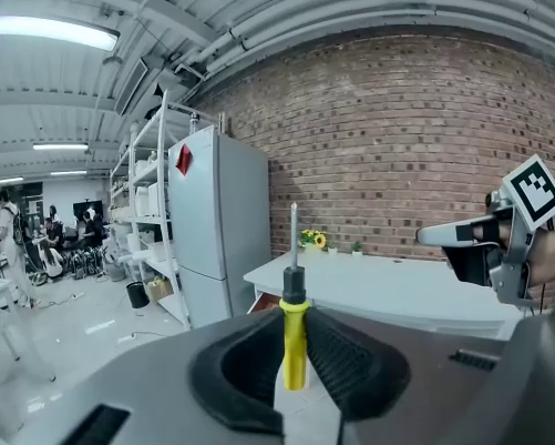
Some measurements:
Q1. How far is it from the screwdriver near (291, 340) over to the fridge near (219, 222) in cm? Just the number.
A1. 85.3

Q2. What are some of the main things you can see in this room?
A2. Screwdriver, fridge, shelves, white table, brick wall, potted plants

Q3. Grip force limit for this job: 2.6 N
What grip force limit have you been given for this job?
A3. 2.6 N

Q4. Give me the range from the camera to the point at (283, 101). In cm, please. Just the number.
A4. 120.4

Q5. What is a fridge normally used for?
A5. Keeping food and drinks cold

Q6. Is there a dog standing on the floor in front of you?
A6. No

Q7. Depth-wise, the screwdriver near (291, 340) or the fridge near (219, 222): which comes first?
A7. screwdriver

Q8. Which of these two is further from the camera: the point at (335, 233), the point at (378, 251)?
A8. point at (335, 233)

